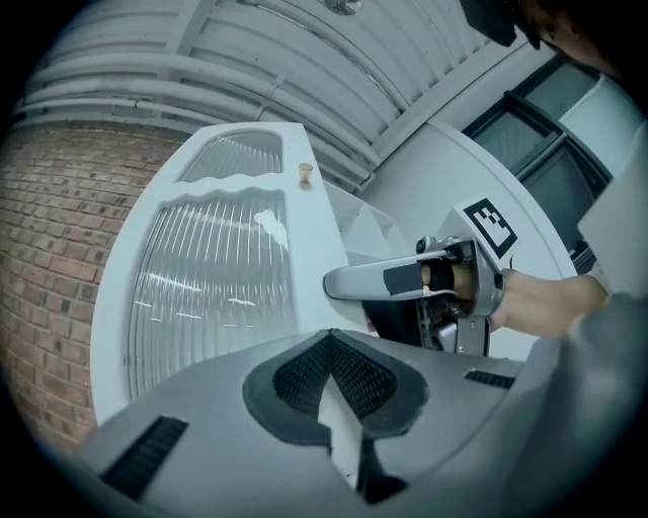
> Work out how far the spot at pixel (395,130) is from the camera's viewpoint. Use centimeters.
Roughly 110.1 cm from the viewpoint.
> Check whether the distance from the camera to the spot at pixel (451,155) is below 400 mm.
no
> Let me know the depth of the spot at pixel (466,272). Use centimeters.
Depth: 10.3 cm.
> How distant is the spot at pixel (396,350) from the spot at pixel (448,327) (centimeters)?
Roughly 7.9 cm in a straight line.
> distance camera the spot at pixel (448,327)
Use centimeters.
I'd estimate 10.6 cm.
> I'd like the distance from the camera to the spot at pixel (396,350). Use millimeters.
It's about 71 mm away.
